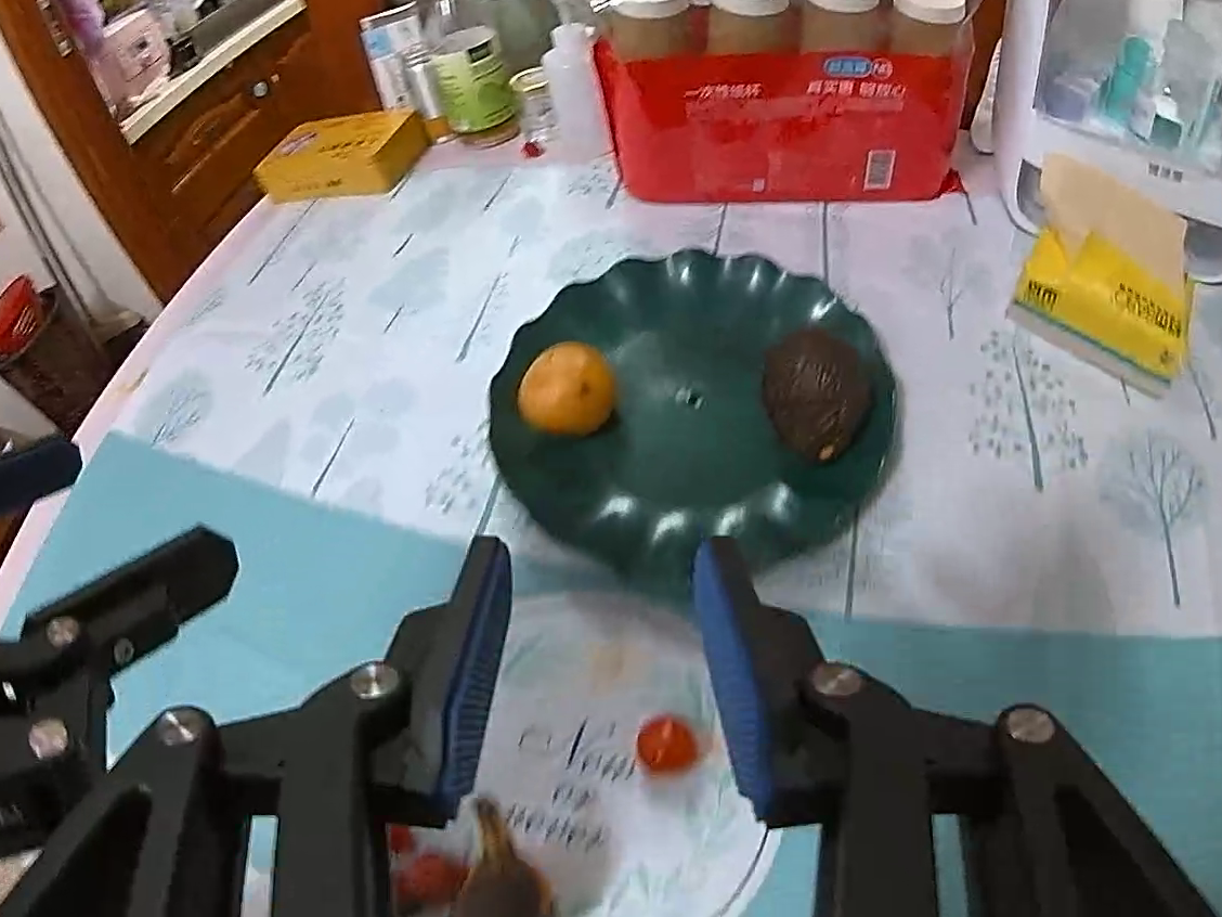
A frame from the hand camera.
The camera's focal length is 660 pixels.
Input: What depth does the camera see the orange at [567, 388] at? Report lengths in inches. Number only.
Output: 15
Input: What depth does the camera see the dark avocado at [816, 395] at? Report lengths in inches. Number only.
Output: 13
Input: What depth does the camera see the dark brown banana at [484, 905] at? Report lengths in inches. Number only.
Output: 8
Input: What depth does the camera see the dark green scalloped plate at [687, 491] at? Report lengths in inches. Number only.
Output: 14
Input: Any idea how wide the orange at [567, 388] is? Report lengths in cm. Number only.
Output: 5
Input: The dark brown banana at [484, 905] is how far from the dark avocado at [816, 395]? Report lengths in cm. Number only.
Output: 29
